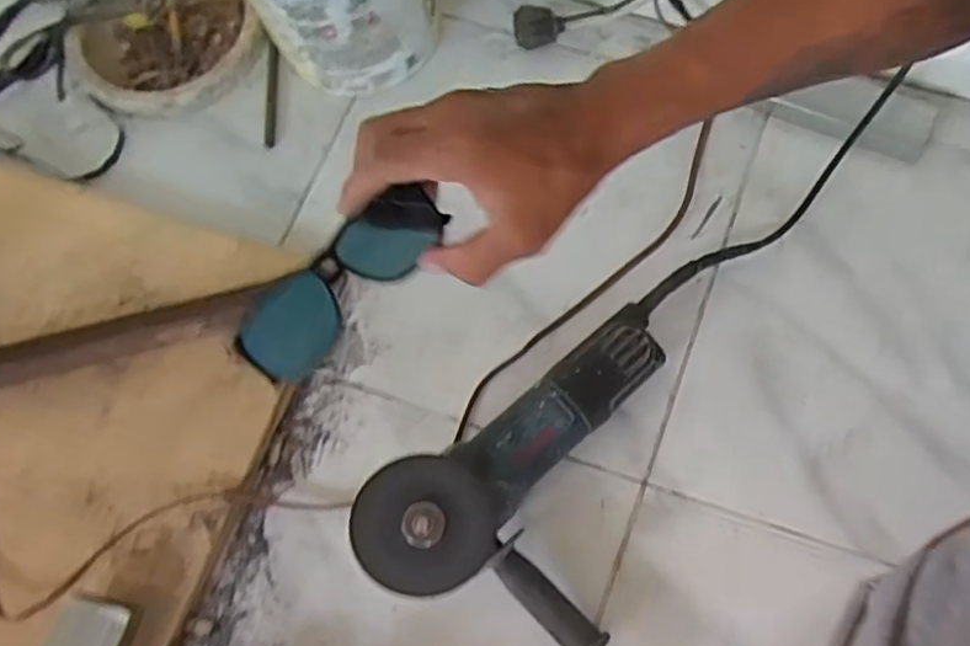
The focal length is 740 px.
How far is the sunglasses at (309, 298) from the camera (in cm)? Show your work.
Edges: (429, 187), (254, 368)
Physical span ~ 13.8 cm
Apparent span = sqrt((429 - 254)**2 + (368 - 187)**2) = 252 px
Depth = focal length * physical span / apparent span = 740 * 13.8 / 252 = 40.5 cm
